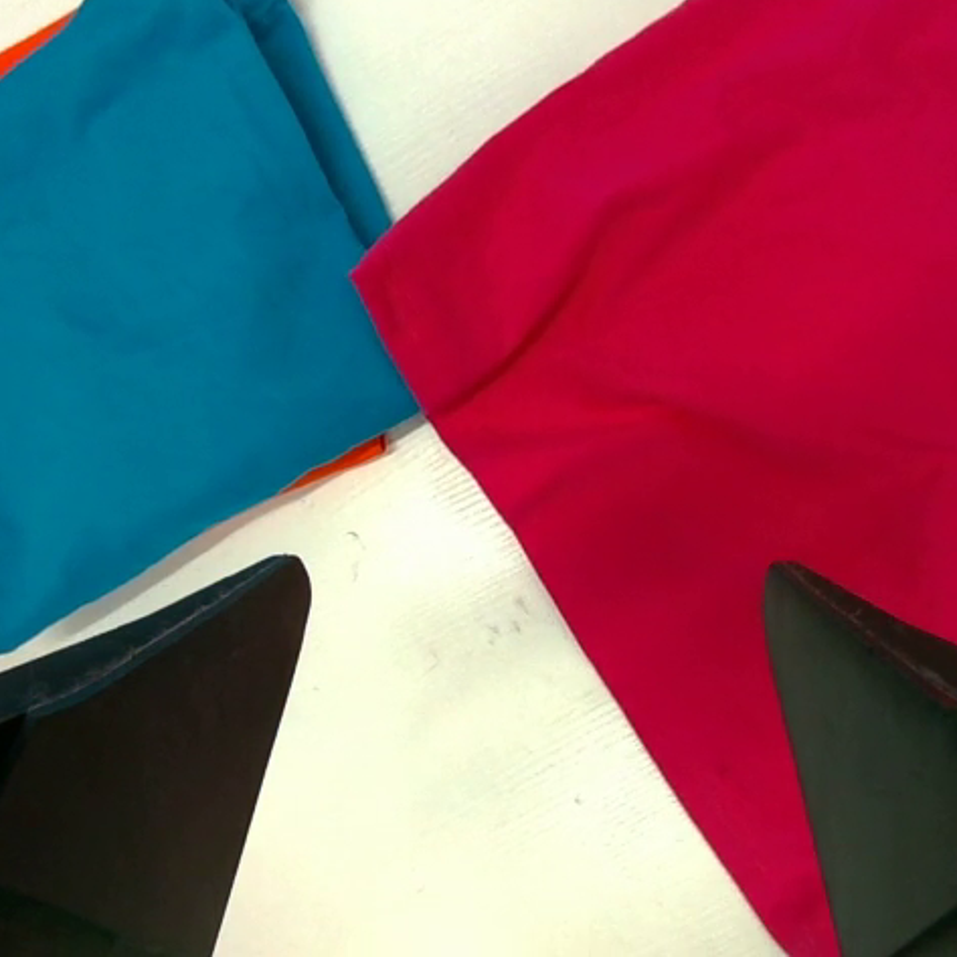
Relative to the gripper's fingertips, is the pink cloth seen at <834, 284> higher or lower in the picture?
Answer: higher
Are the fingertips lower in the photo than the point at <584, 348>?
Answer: yes
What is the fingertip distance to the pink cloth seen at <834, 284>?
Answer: 0.222 m
